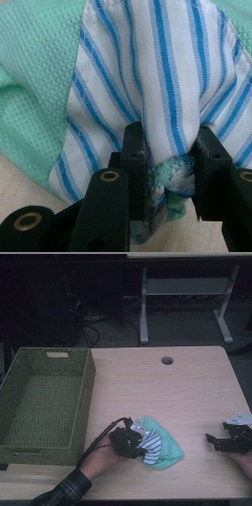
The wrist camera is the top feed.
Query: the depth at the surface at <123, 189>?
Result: ~2.6 in
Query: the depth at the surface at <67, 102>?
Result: ~3.9 in
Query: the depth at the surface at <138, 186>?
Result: ~3.0 in
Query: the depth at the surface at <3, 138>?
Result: ~3.9 in
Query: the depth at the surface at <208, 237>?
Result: ~4.3 in
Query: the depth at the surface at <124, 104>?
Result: ~3.9 in
